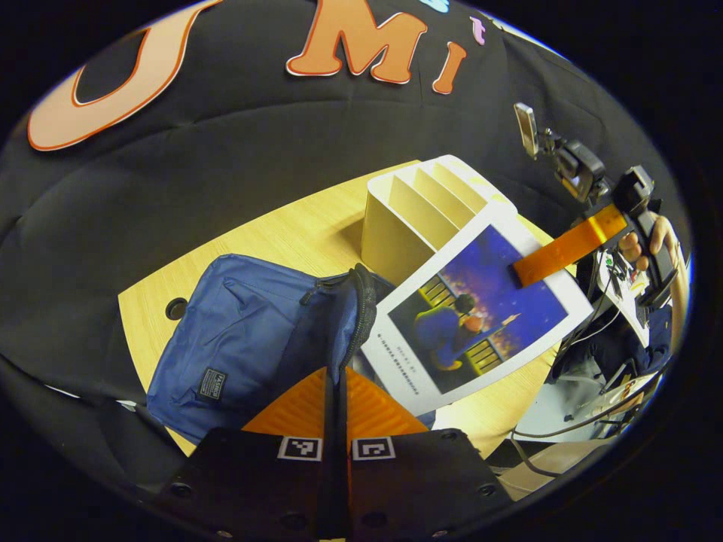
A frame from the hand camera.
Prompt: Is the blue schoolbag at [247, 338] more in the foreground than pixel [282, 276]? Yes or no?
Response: yes

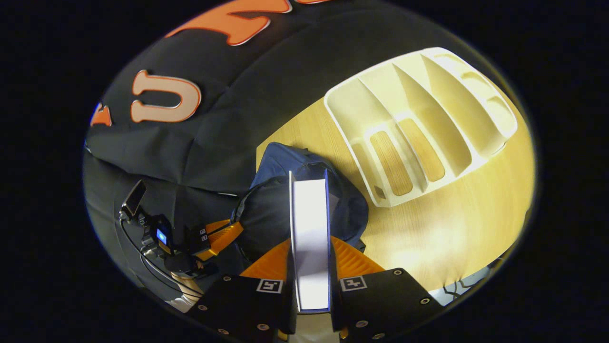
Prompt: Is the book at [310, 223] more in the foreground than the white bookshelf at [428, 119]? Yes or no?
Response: yes

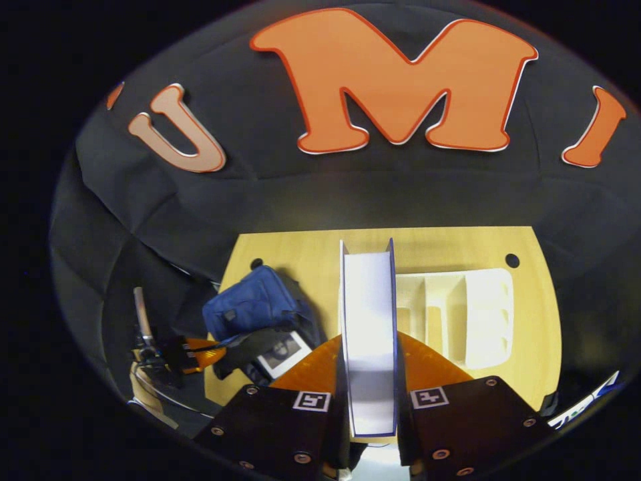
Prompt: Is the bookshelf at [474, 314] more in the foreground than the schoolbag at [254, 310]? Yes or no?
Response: yes

